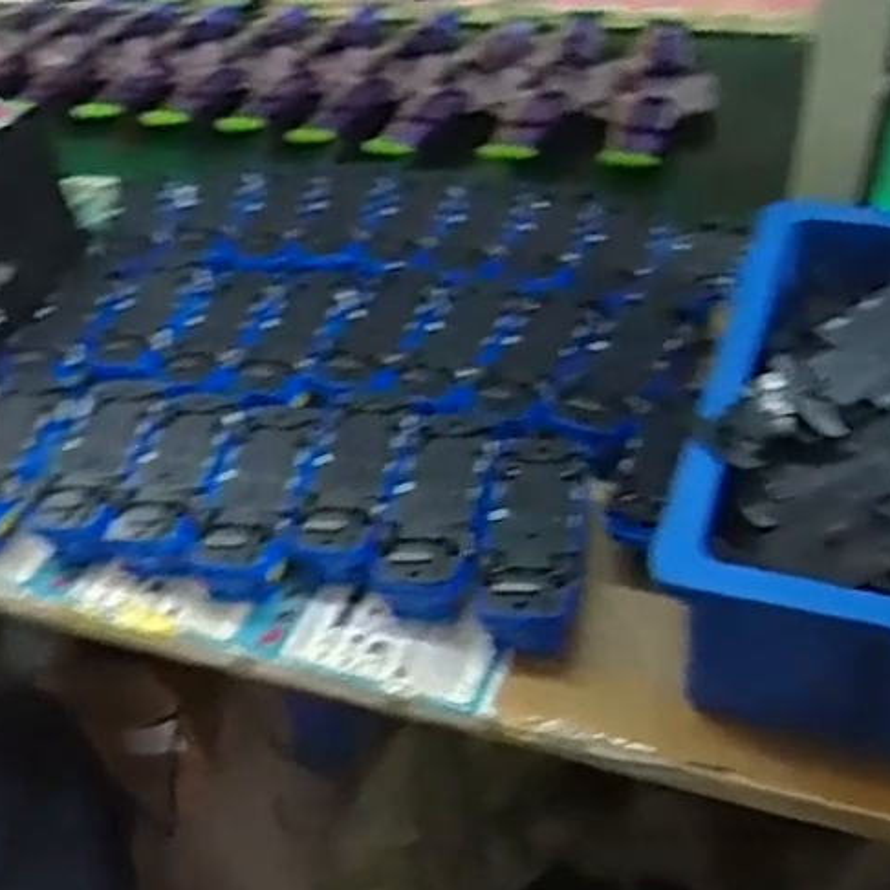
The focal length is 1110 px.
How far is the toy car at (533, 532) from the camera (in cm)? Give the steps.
Edge pixels: (549, 435), (522, 655)
Physical size ~ 12.0 cm
Size in the image = sqrt((549 - 522)**2 + (655 - 435)**2) = 222 px
Distance from the camera = focal length * physical size / size in the image = 1110 * 12.0 / 222 = 60.0 cm
